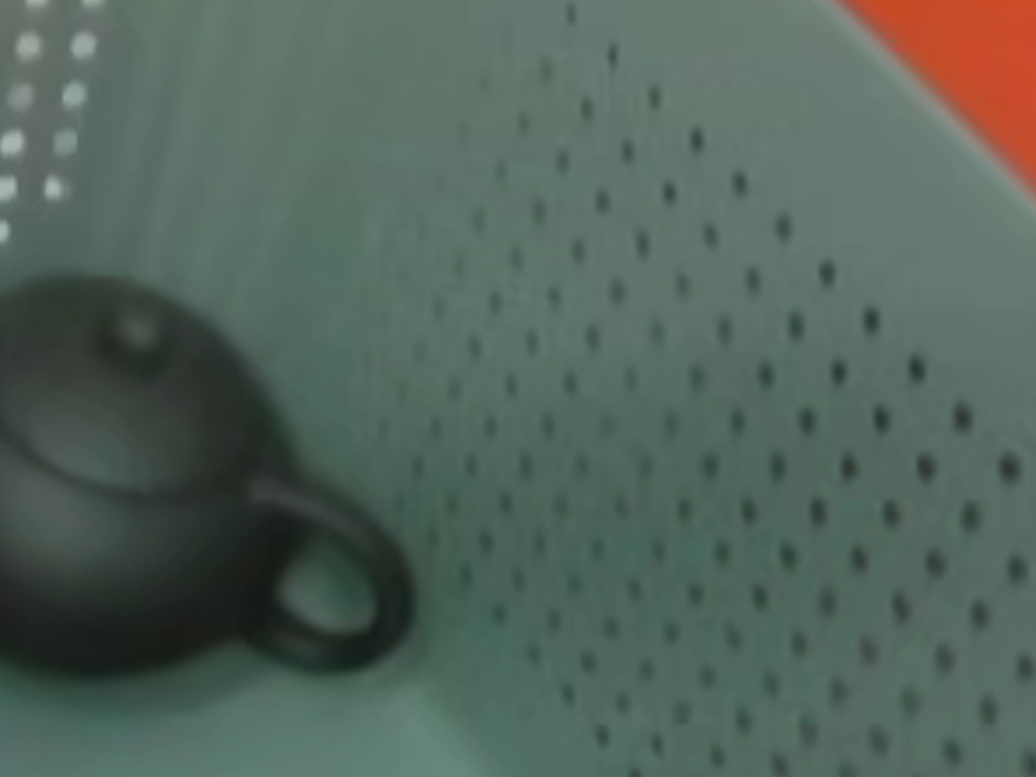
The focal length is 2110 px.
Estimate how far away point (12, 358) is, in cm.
38.3
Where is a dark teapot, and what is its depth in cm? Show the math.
Pixel: (96, 502)
Opposite edges: (134, 285), (134, 670)
Size in pixels = 670 − 285 = 385 px
Actual size ≈ 7.3 cm
Depth = focal length × actual size ÷ size in pixels = 2110 × 7.3 ÷ 385 = 40.0 cm
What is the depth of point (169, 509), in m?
0.381
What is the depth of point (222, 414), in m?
0.389
